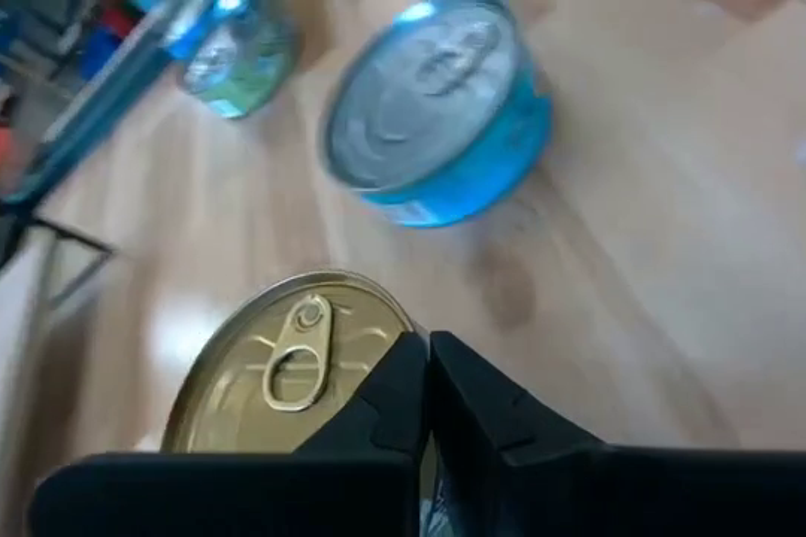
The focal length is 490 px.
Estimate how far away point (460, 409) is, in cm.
7.4
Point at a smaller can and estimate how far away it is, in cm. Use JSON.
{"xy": [239, 66], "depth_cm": 29.4}
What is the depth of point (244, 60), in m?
0.293
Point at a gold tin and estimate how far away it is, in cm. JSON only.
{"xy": [258, 397], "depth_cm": 13.3}
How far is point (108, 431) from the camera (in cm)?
27.3
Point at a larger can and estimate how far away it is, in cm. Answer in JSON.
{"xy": [435, 136], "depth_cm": 15.9}
